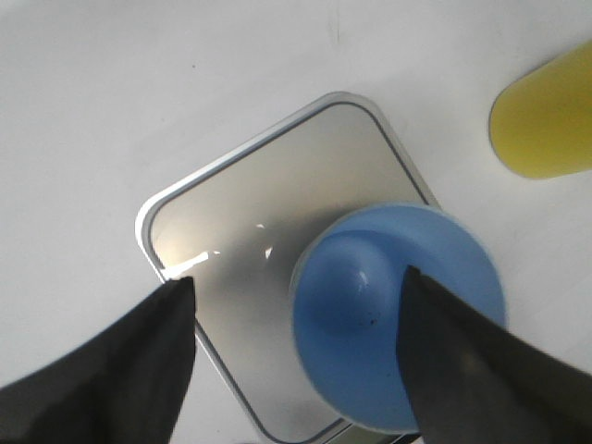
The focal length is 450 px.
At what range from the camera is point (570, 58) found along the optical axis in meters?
0.214

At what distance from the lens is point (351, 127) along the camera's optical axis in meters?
0.230

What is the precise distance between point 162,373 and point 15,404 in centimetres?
3.1

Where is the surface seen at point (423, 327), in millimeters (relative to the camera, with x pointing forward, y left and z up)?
(102, -28, -28)

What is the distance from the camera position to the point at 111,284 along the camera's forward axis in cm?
24.8

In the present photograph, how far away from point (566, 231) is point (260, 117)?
198 mm

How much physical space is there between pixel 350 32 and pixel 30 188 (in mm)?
200

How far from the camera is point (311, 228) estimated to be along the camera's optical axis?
0.223 meters

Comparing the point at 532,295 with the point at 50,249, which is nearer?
the point at 50,249

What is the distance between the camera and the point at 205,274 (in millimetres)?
218

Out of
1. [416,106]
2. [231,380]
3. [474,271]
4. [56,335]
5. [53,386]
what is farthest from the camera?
[416,106]

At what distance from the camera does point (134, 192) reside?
0.823 ft

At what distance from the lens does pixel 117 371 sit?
74 mm

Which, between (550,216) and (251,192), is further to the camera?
(550,216)

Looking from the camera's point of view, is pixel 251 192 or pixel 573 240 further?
pixel 573 240

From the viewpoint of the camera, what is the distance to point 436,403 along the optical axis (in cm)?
9.4

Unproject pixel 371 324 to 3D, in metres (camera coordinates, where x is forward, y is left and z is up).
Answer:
(0.226, -0.037, -0.061)

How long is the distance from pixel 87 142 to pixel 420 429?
221mm

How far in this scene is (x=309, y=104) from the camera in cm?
23.5

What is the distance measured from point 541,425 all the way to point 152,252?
186 millimetres

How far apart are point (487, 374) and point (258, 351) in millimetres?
157

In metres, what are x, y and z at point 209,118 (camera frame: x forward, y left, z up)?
(0.256, 0.049, 0.047)

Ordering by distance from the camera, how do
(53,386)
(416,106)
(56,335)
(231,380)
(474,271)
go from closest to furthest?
(53,386), (474,271), (231,380), (56,335), (416,106)
